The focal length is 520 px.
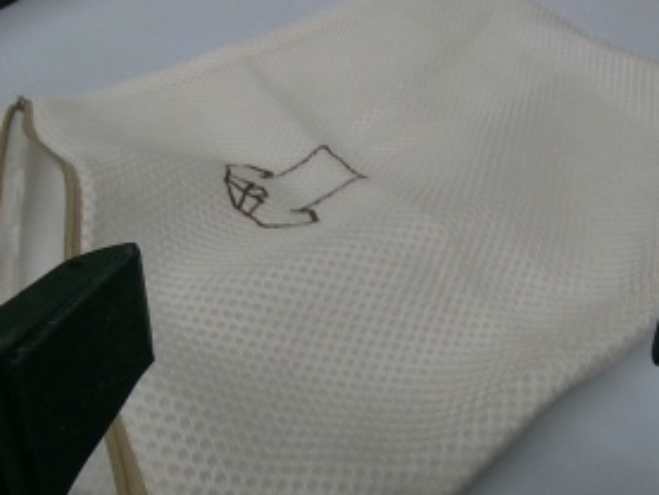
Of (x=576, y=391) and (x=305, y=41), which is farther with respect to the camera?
(x=305, y=41)

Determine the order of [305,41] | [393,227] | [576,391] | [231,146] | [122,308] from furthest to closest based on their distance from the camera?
[305,41] > [231,146] > [393,227] > [576,391] > [122,308]

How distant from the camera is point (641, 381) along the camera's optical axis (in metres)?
0.172

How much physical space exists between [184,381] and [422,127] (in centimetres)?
16.9

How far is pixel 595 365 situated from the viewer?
0.533 feet

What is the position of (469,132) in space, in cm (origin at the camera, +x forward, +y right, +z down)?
(25.3, 7.0, -5.7)

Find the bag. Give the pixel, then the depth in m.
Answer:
(419,312), 0.182 m

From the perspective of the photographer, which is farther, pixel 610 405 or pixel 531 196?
pixel 531 196

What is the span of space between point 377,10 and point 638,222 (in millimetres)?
211

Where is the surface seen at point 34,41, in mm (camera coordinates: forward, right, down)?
(370, -207, -145)

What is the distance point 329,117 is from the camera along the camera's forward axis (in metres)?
0.271

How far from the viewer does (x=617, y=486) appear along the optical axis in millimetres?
151

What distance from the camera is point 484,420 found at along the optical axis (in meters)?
0.157

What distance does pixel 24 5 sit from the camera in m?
0.412

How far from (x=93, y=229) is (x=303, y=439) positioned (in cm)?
9.4

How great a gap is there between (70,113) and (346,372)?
208mm

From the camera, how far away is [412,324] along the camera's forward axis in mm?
180

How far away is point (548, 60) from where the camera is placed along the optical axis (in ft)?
0.927
